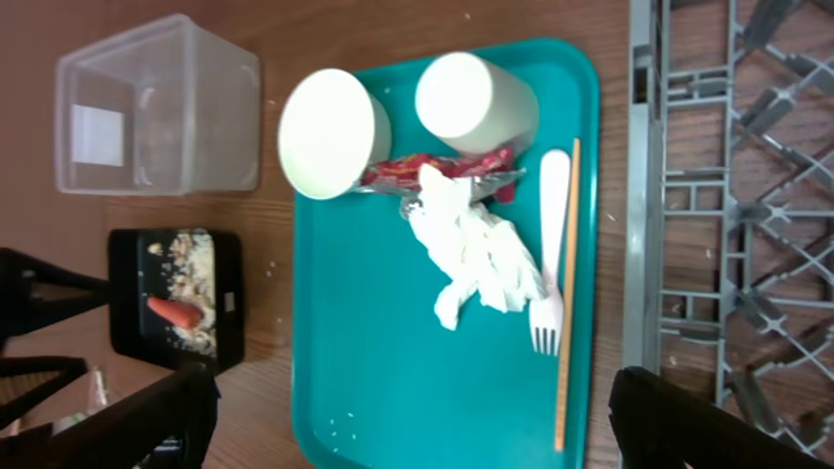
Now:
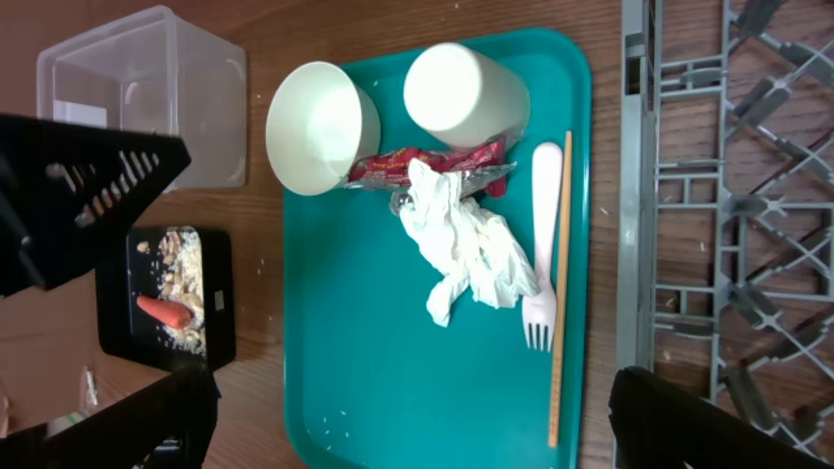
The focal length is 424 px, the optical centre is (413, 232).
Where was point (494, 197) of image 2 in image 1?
[503, 202]
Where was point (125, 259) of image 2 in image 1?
[137, 261]
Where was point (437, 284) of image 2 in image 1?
[445, 288]
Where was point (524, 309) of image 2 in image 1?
[531, 313]
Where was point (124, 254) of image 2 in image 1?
[136, 256]
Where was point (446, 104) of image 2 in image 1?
[458, 112]
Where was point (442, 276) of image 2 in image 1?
[450, 280]
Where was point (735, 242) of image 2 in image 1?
[741, 249]
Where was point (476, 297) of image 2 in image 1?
[484, 301]
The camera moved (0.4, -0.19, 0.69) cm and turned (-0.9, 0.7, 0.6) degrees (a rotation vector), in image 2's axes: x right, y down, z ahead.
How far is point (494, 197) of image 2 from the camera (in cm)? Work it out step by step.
Same point in image 1: (503, 202)
Lens distortion: small
Corrected for the turn = (503, 202) rotated by (0.9, -0.7, -0.6) degrees = (497, 194)
Shift in x = 497 − 494 = 3 px, too small to triangulate
Estimated depth ≈ 34.1 cm
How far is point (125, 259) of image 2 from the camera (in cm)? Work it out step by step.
Same point in image 1: (137, 261)
Lens distortion: small
Corrected for the turn = (137, 261) rotated by (0.9, -0.7, -0.6) degrees = (130, 257)
Shift in x = 130 − 125 = 5 px, too small to triangulate
Estimated depth ≈ 63.2 cm
